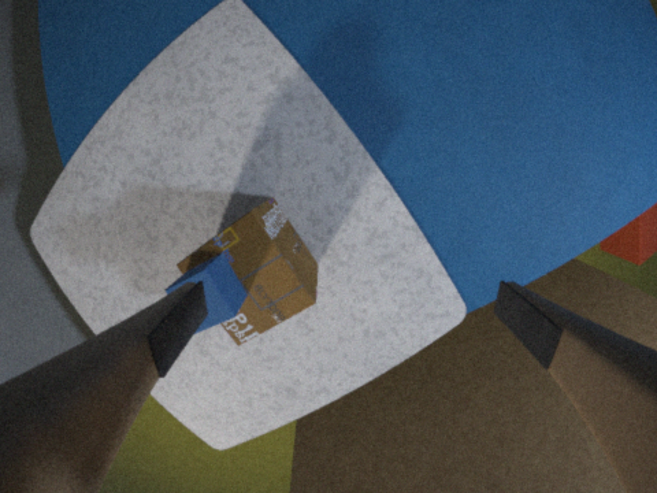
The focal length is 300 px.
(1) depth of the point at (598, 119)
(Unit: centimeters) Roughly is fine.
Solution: about 26 centimeters
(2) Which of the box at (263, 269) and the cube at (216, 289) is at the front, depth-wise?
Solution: the cube
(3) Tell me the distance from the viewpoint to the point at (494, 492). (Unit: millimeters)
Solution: about 341 millimeters
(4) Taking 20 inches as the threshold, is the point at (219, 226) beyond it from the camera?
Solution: no
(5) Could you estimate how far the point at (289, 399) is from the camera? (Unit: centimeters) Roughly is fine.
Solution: about 35 centimeters
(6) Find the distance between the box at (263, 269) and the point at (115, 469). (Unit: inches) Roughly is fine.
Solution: about 111 inches
